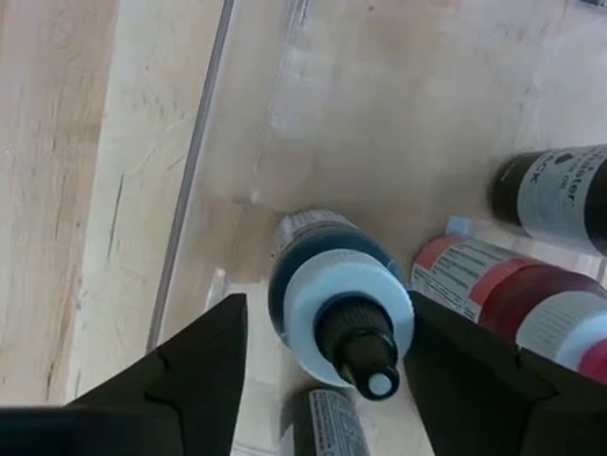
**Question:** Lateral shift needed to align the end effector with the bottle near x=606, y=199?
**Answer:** right 0.075 meters

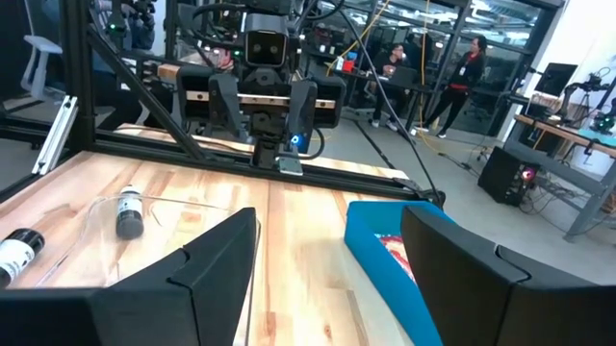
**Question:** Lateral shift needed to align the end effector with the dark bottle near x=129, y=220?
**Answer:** left 0.247 meters

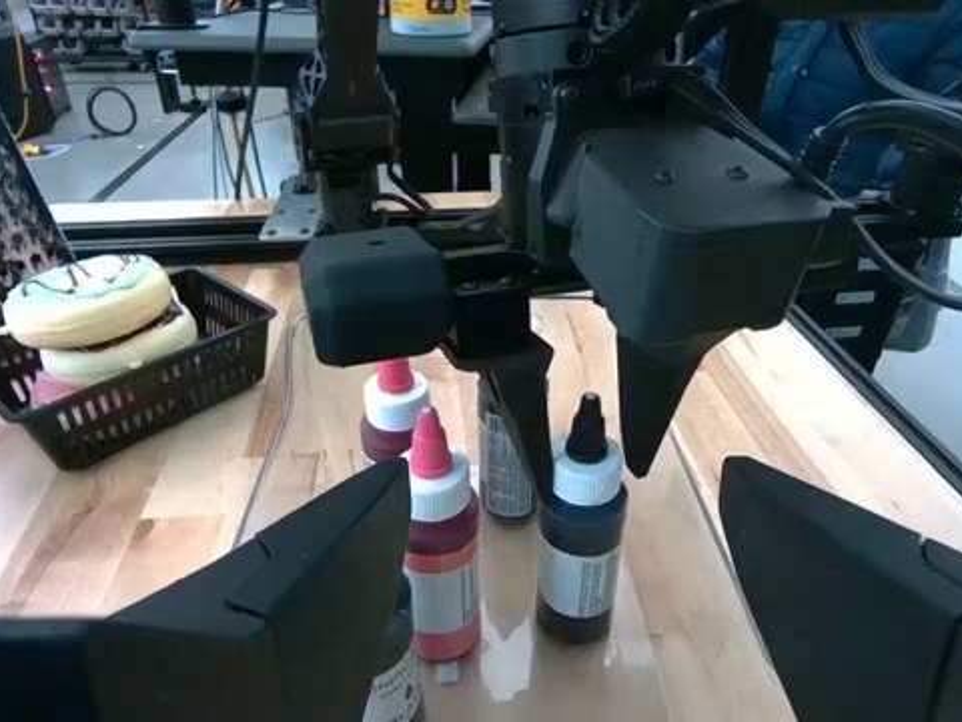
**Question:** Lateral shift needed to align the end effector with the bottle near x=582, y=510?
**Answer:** right 0.016 meters

